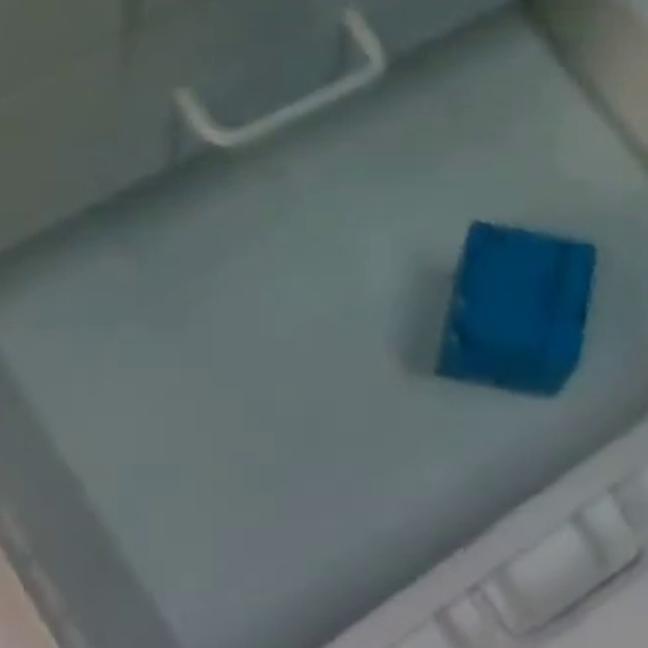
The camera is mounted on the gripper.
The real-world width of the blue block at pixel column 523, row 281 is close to 2 inches.
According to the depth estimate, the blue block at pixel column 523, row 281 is 17 inches from the camera.
